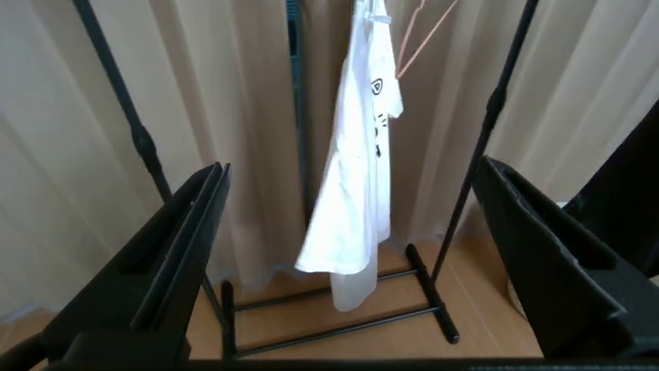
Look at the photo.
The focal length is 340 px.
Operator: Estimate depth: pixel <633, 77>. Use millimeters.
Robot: approximately 1068 millimeters
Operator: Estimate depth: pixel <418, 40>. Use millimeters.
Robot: approximately 868 millimeters
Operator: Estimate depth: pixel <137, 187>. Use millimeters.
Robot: approximately 925 millimeters
